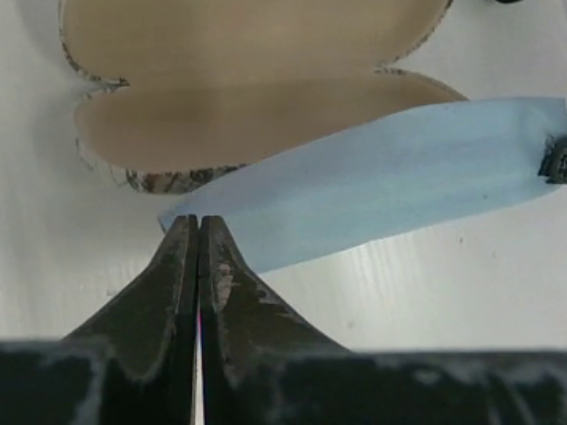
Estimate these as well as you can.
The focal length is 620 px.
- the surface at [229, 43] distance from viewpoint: 9.6 in
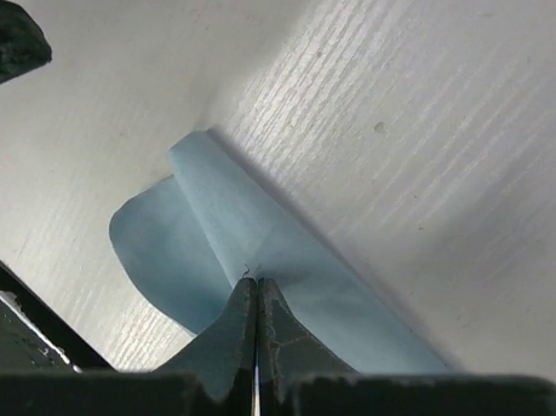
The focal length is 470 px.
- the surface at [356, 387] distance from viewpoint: 1.3 in
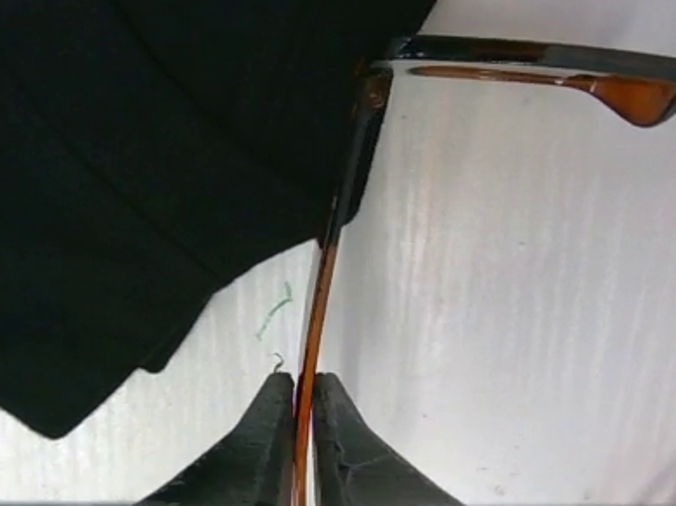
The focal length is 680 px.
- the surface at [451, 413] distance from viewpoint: 7.1 in
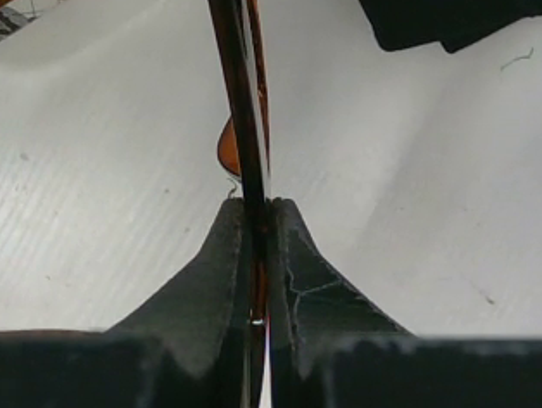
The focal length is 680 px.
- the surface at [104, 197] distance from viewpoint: 12.5 in
